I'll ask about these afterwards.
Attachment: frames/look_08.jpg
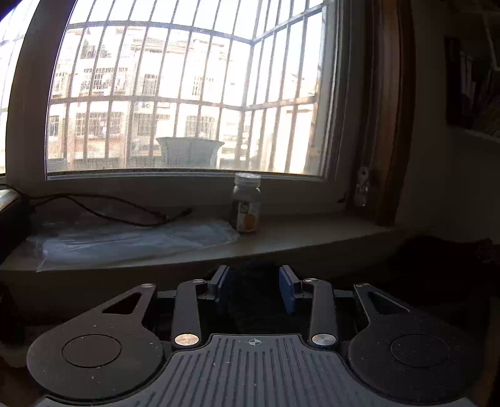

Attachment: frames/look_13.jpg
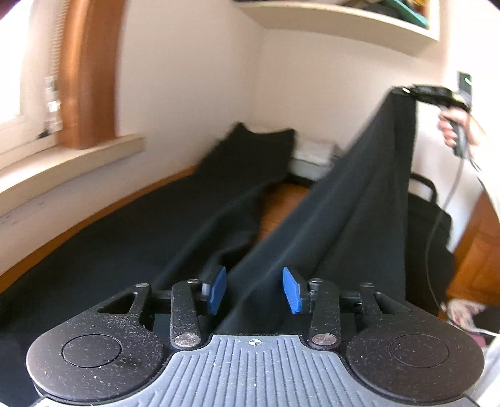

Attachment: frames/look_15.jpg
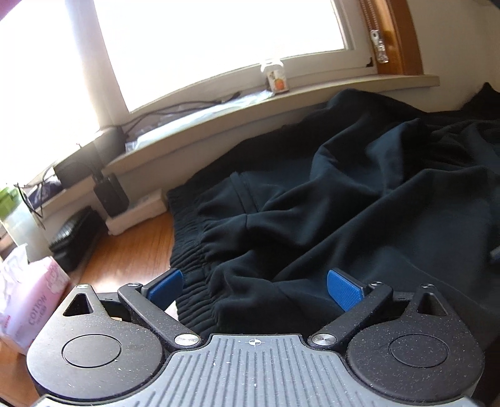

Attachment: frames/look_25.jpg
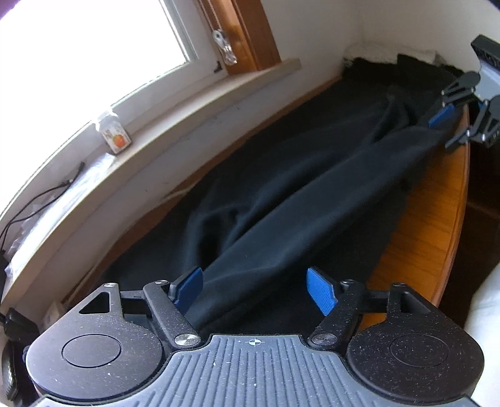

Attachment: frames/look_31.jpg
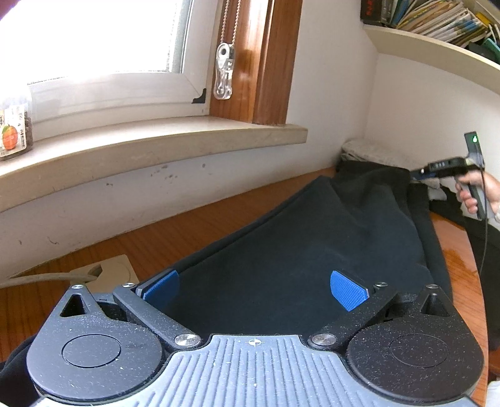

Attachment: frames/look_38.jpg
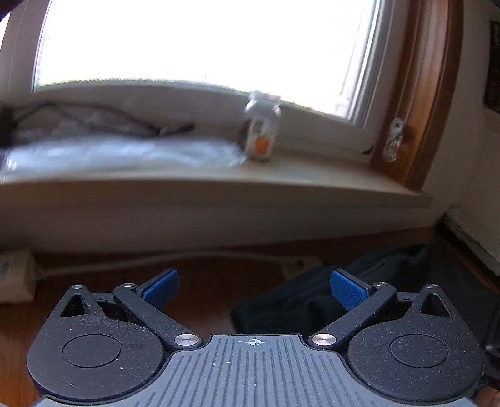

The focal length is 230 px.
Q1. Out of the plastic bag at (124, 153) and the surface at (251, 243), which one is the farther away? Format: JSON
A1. {"result": "surface at (251, 243)"}

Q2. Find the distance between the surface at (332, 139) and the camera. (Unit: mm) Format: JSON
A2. {"result_mm": 391}

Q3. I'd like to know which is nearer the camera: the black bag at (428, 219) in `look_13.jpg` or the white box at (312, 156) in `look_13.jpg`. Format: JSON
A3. {"result": "white box"}

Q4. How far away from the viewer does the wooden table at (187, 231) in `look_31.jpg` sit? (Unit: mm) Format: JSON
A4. {"result_mm": 261}

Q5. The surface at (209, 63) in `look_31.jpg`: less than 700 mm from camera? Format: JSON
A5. {"result": true}

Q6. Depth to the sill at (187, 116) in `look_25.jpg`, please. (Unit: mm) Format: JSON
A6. {"result_mm": 335}

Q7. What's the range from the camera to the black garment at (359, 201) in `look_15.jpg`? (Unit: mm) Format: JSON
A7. {"result_mm": 200}

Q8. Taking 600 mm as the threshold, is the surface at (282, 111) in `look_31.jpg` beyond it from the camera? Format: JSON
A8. {"result": false}

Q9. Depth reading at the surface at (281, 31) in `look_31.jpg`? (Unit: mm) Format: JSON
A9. {"result_mm": 266}

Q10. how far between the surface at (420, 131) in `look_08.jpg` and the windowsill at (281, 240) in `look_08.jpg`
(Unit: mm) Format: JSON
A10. {"result_mm": 499}

